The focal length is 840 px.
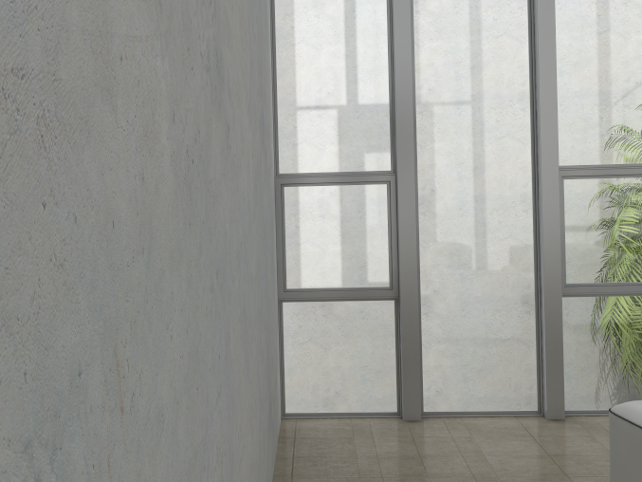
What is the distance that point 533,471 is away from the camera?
15.2 ft

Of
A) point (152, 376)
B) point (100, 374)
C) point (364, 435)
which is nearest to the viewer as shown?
point (100, 374)

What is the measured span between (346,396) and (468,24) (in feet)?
8.48

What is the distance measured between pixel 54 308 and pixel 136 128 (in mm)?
460

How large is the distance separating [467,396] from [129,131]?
483 centimetres

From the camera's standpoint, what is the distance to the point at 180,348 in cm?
159

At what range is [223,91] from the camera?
245 centimetres

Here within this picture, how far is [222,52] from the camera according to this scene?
2.45m

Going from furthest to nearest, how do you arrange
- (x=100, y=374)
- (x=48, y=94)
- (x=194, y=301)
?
(x=194, y=301), (x=100, y=374), (x=48, y=94)

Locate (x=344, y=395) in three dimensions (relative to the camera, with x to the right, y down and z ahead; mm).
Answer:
(153, 1022, 5688)

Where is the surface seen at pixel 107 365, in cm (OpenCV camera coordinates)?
(-26, 15, 103)

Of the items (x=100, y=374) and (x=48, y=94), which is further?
(x=100, y=374)

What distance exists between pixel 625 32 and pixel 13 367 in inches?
218

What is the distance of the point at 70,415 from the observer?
88 centimetres

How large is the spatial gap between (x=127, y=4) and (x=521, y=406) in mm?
5002

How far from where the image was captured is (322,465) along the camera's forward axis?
4729 mm

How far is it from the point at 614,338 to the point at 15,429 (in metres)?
5.43

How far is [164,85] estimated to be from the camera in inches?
57.7

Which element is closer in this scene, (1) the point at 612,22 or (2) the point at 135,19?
(2) the point at 135,19

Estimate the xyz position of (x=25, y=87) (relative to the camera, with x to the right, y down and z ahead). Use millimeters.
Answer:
(-269, -139, 744)

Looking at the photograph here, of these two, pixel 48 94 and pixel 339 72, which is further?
pixel 339 72

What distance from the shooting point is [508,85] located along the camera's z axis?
18.3 feet

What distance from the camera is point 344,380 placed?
5.68m
